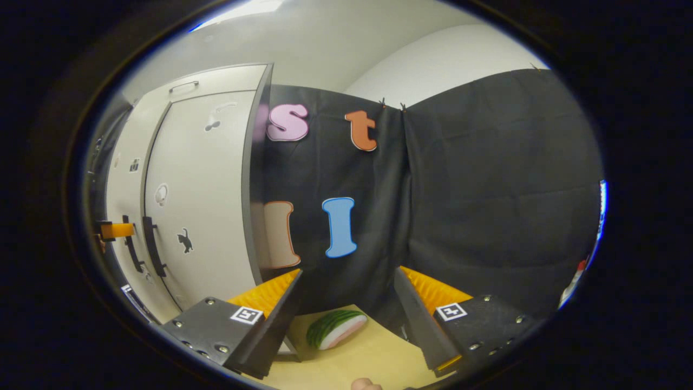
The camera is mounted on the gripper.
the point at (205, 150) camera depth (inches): 9.7
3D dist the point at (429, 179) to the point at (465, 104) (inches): 20.0
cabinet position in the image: (200, 200)
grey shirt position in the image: Not in frame.
